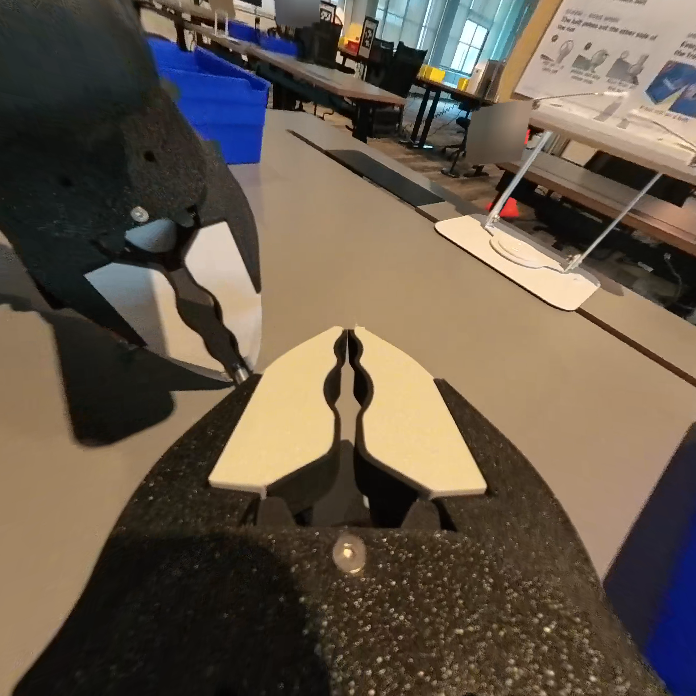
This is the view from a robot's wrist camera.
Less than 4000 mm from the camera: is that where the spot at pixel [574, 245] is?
yes
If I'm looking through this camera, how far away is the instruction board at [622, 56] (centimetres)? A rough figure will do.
approximately 34 cm
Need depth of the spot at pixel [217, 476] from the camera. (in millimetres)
approximately 64 mm
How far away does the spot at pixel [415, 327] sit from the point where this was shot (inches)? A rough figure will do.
approximately 11 in
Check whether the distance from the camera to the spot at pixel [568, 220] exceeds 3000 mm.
no
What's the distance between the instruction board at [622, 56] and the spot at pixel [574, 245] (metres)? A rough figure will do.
approximately 1.85 m
